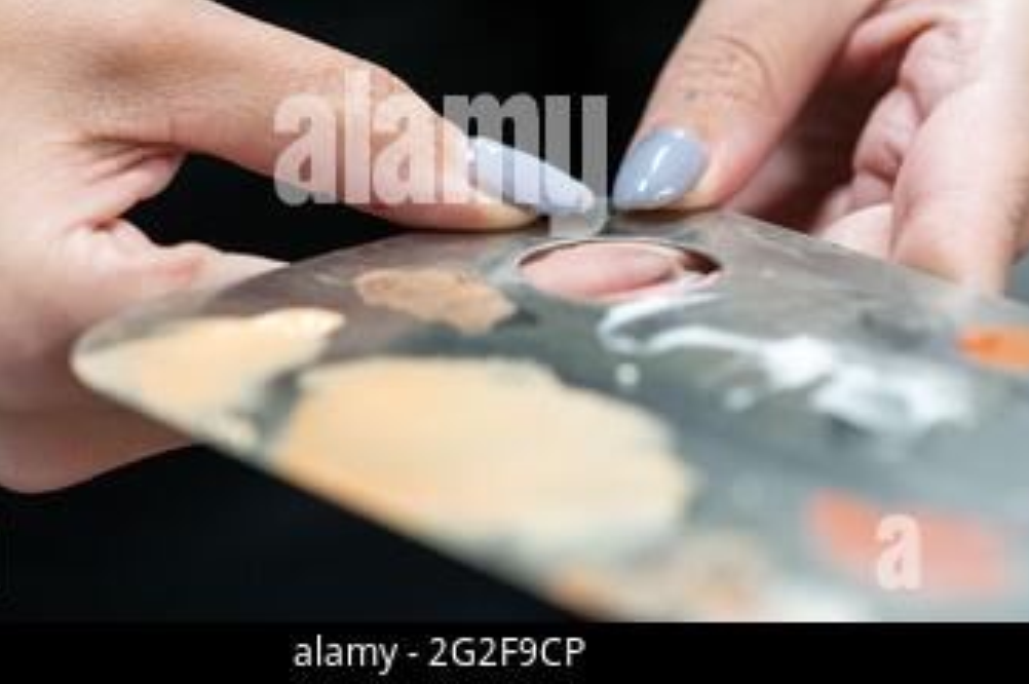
In this image, the depth of the beige foundation smear at [485, 454] is roughly 30.5 cm.
The camera sees the orange makeup smear at [938, 546] at a depth of 29.5 cm.
When the surface at [109, 294] and the surface at [352, 451] are compared by camera distance, the farther is the surface at [109, 294].
The segment joining the beige foundation smear at [485, 454] and the orange makeup smear at [938, 546] has a length of 5.7 cm.
